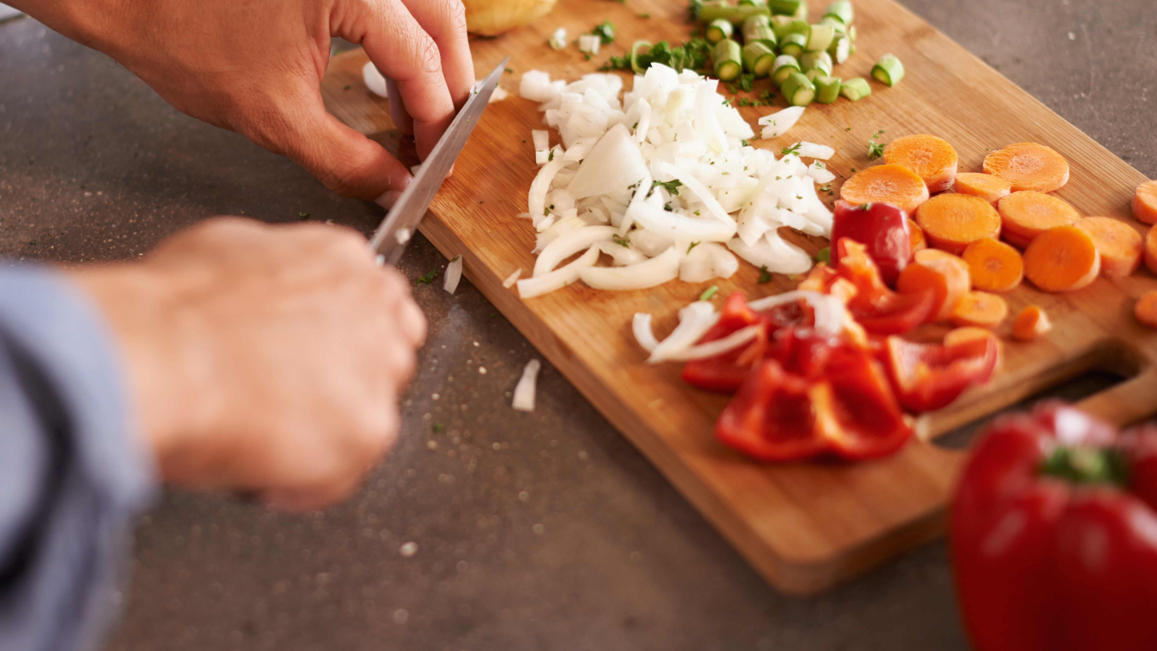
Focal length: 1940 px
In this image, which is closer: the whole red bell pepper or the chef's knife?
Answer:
whole red bell pepper
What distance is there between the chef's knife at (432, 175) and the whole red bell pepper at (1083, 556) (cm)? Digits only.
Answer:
28.6
